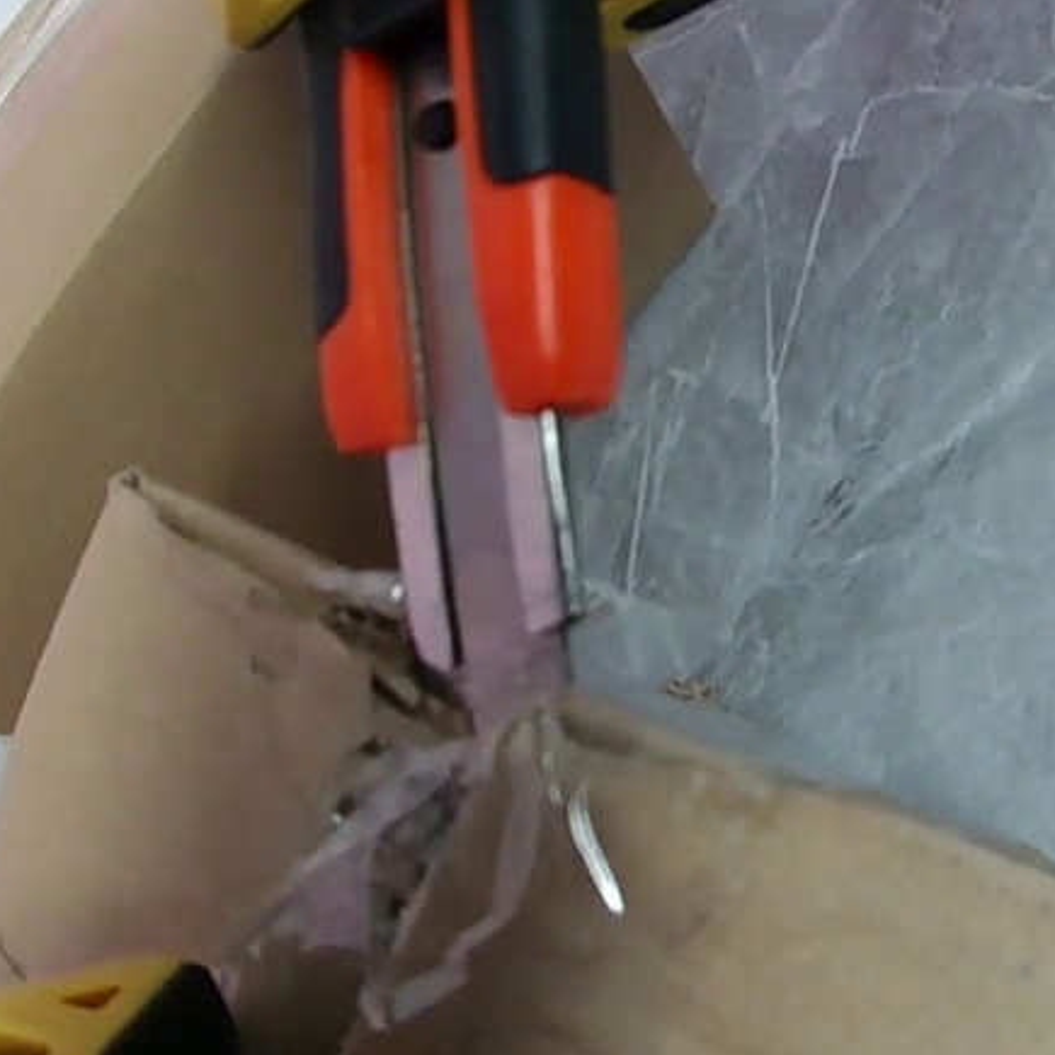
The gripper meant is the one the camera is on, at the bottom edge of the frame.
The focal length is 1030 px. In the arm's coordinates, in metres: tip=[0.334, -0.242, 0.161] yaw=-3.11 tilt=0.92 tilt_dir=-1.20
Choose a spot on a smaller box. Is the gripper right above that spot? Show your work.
Smaller box: pixel (736, 1022)
Where the gripper would land: (688, 1021)
Gap right in the image ≈ 0.009 m
Gap up in the image ≈ 0.002 m
Image right, in the arm's axes = (cos(yaw), sin(yaw)) = (cos(-3.11), sin(-3.11)) = (-1.000, -0.032)
Image up, in the arm's axes = (-sin(yaw), cos(yaw)) = (0.032, -1.000)
Move = gap right * image right + gap up * image up = 0.009 * (-1.000, -0.032) + 0.002 * (0.032, -1.000) = (-0.009, -0.002) m
Target = tip + move = (0.334, -0.242) + (-0.009, -0.002) = (0.325, -0.244) m
Length of the move = sqrt((-0.009)^2 + (-0.002)^2) = 0.009 m
Lined up (within 0.02 m)? 0.009 < 0.02, so yes
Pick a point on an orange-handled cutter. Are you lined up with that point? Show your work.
Orange-handled cutter: pixel (493, 369)
Where the gripper would land: (688, 1021)
Gap right in the image ≈ -0.005 m
Gap up in the image ≈ 0.056 m
Image right, in the arm's axes = (cos(yaw), sin(yaw)) = (cos(-3.11), sin(-3.11)) = (-1.000, -0.032)
Image up, in the arm's axes = (-sin(yaw), cos(yaw)) = (0.032, -1.000)
Move = gap right * image right + gap up * image up = -0.005 * (-1.000, -0.032) + 0.056 * (0.032, -1.000) = (0.007, -0.056) m
Target = tip + move = (0.334, -0.242) + (0.007, -0.056) = (0.341, -0.298) m
Length of the move = sqrt(0.007^2 + (-0.056)^2) = 0.056 m
Lined up (within 0.02 m)? 0.056 >= 0.02, so no
